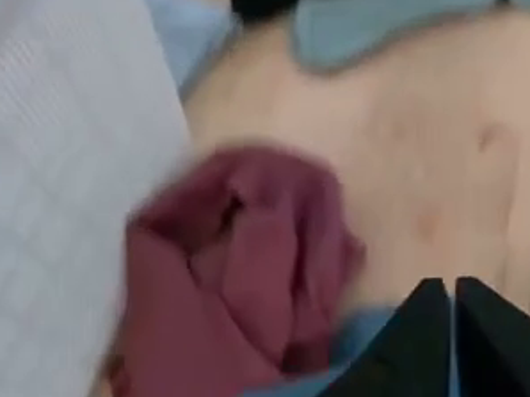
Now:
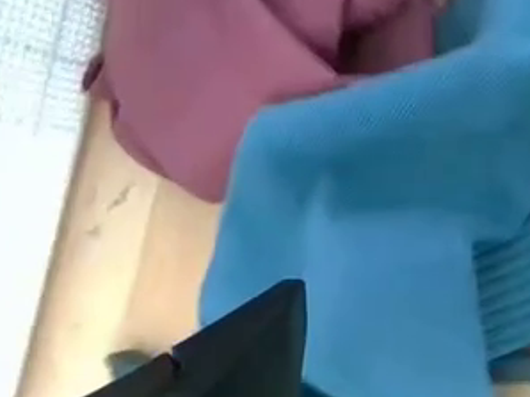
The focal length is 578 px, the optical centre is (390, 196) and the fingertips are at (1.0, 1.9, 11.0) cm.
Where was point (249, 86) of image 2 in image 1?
[235, 377]
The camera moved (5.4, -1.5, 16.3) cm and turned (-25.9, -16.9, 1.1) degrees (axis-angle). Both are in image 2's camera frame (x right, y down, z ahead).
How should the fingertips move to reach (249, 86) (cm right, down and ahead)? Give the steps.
Match in image 1: (235, 377)
Lens distortion: small
Corrected for the turn = (235, 377) rotated by (25.9, 16.9, -1.1) degrees = (415, 107)
Shift in x = 415 - 249 = 166 px
Pixels from centre = 415 - 390 = 25 px
Depth = (focal length * move right - pixels from centre * move ahead) / shift = (578 * 5.4 - 25 * 16.3) / 166 = (3121.2 - 407.5) / 166 = 2713.7 / 166 = 16.3 cm
Right of the camera = (x - centre x) * depth / focal length = (249 - 390) * 16.3 / 578 = -4.0 cm
Down from the camera = (y - centre y) * depth / focal length = (86 - 196) * 16.3 / 578 = -3.1 cm
From the fingertips = (right, down, depth) - fingertips = (-4.0, -3.1, 16.3) - (1.0, 1.9, 11.0) = (-5.0, -5.0, 5.3) cm
Between the fingers? no
